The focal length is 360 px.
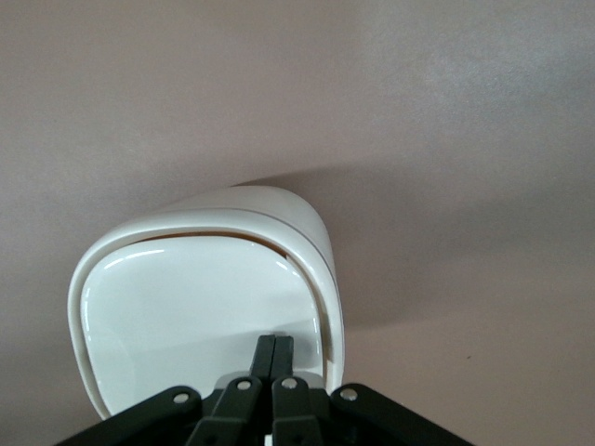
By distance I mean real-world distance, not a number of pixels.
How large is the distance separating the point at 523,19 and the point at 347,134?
140 millimetres

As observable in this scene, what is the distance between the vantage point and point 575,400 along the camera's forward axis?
30.7cm

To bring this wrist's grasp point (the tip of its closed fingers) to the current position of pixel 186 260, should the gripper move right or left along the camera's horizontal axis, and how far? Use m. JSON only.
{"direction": "left", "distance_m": 0.039}

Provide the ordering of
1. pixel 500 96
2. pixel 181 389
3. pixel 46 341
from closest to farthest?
1. pixel 181 389
2. pixel 500 96
3. pixel 46 341

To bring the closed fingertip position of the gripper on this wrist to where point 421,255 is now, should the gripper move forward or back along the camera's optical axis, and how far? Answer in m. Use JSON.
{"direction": "forward", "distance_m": 0.131}

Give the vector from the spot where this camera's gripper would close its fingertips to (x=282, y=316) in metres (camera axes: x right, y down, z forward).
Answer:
(0.001, -0.013, 0.000)

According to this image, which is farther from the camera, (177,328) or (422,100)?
(422,100)

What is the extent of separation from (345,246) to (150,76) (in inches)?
7.79

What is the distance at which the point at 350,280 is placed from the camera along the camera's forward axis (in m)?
0.295

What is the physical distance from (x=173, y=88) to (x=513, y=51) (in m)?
0.245

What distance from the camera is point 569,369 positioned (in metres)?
0.301

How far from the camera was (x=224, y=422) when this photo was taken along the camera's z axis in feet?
0.275

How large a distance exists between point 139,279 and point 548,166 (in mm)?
283

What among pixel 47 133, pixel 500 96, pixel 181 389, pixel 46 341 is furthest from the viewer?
pixel 46 341

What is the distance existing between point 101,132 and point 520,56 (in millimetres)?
314

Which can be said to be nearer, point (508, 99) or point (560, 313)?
point (508, 99)

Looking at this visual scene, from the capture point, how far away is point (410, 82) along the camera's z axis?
0.838ft

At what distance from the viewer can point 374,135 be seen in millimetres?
266

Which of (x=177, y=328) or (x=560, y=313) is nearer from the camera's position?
(x=177, y=328)

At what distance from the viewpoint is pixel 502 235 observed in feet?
0.911

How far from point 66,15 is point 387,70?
23.7cm

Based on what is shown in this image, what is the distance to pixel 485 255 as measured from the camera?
282 mm

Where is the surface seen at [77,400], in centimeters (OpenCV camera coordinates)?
(-21.9, 17.3, 34.6)

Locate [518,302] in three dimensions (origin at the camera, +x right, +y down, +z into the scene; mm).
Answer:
(177, 64, 290)

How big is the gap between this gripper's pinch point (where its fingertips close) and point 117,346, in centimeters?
7.5

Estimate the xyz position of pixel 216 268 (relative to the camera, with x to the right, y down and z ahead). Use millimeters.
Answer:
(-36, 19, 150)

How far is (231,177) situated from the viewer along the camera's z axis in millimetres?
281
